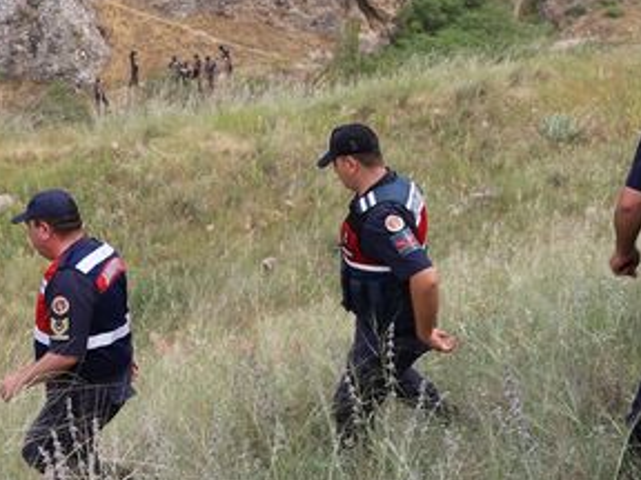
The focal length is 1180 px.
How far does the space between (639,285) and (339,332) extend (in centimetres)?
160

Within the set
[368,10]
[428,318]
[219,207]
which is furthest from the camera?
[368,10]

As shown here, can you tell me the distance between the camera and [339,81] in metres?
19.1

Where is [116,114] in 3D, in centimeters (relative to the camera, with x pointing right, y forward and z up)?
(-247, 1415, 152)

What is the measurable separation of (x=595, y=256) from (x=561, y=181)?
11.9ft

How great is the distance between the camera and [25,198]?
10778mm

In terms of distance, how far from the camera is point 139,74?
21009 mm

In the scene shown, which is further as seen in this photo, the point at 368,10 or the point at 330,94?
the point at 368,10

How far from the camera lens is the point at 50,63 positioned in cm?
2068

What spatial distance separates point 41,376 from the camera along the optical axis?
13.0 feet

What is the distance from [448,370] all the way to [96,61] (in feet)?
57.0

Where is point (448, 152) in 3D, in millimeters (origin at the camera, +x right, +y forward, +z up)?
(1202, 11070, 828)

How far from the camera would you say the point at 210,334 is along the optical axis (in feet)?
23.1

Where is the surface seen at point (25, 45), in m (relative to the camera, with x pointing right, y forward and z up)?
(-5.27, 20.76, 3.48)

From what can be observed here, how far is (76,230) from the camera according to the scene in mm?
4228

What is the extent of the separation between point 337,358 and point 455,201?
5.04 meters

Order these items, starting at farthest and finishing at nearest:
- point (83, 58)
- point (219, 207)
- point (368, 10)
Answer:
point (368, 10) > point (83, 58) > point (219, 207)

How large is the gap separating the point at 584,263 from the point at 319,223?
4.01 meters

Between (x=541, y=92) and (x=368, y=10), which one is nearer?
(x=541, y=92)

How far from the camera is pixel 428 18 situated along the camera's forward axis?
2524 cm

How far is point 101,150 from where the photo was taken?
11.6m

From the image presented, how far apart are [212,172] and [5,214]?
75.4 inches

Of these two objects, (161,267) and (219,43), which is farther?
(219,43)
